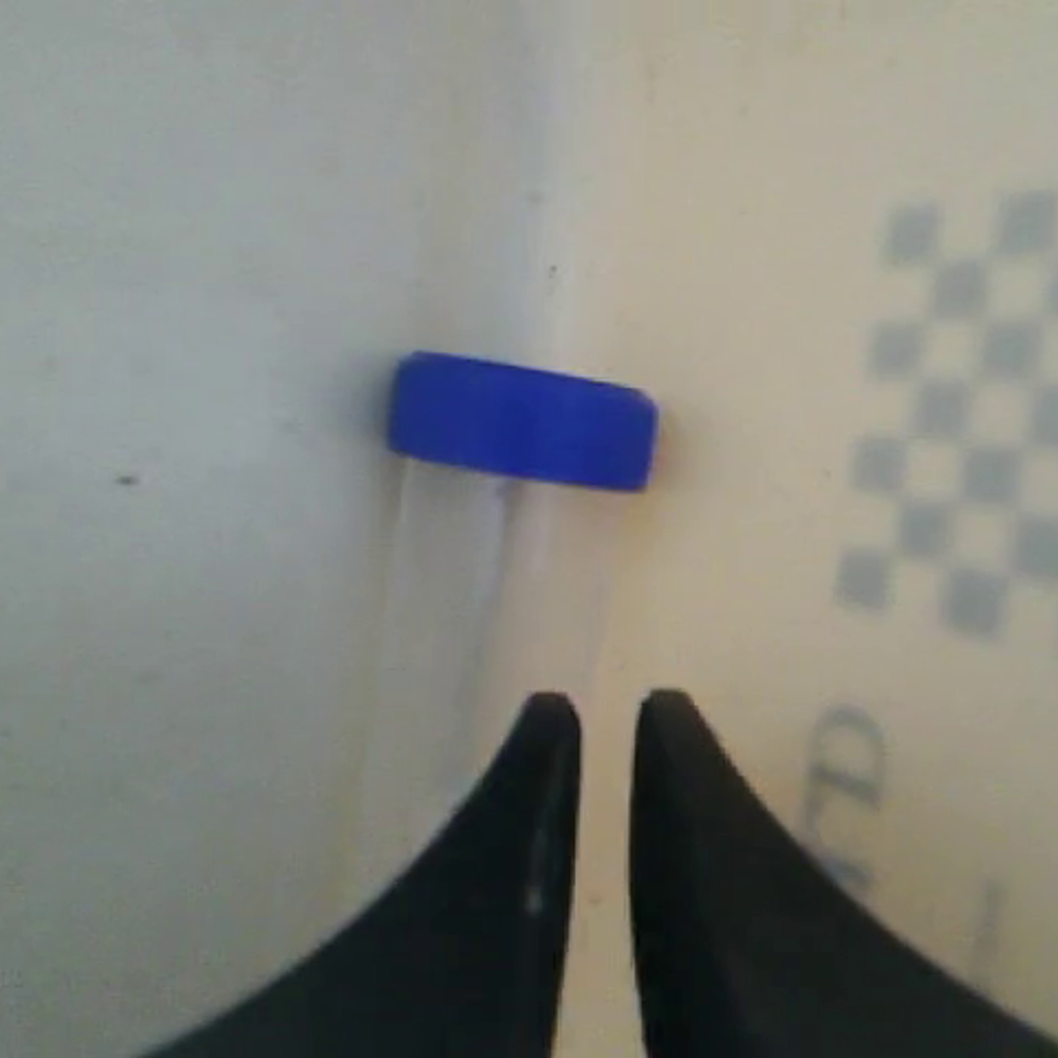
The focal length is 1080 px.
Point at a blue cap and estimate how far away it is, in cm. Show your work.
Pixel: (463, 413)
Endpoints: (513, 474), (532, 368)
Size in the image = sqrt((532 - 513)**2 + (474 - 368)**2) = 108 px
Actual size ~ 1.4 cm
Distance = focal length * actual size / size in the image = 1080 * 1.4 / 108 = 14.0 cm
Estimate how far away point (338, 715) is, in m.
0.150
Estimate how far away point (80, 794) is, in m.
0.137
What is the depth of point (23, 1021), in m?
0.134
